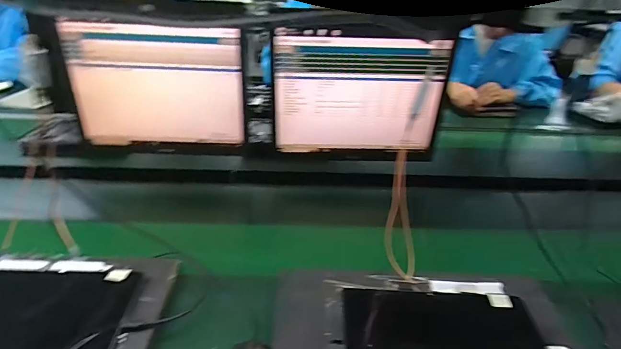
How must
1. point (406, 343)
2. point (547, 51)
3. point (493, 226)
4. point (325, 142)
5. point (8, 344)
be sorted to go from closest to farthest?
point (8, 344), point (406, 343), point (325, 142), point (493, 226), point (547, 51)

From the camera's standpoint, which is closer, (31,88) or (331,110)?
(331,110)

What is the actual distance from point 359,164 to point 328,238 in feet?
0.548

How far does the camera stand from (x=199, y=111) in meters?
0.808

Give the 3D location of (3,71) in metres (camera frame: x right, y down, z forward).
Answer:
(-1.120, -0.375, 1.394)

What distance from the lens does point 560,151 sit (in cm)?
104.6

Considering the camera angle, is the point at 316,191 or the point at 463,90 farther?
the point at 463,90

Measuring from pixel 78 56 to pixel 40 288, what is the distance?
0.448m

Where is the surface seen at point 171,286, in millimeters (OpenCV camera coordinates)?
(-199, 160, 545)

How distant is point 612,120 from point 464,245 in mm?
681

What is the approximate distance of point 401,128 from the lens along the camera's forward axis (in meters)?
0.807

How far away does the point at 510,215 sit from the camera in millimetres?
886

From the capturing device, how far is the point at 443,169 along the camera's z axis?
1.300 m

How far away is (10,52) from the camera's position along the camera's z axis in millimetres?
1390

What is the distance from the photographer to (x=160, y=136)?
0.827 m

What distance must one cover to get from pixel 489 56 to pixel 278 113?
0.906 meters

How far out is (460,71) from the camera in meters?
1.363

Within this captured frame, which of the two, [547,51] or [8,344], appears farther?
[547,51]

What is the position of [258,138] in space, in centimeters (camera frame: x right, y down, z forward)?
(-13.3, -9.2, 98.7)

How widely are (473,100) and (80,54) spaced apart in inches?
41.58

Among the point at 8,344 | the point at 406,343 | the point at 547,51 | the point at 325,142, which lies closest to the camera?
the point at 8,344

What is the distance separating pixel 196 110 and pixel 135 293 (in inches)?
16.29

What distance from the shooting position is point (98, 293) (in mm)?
507
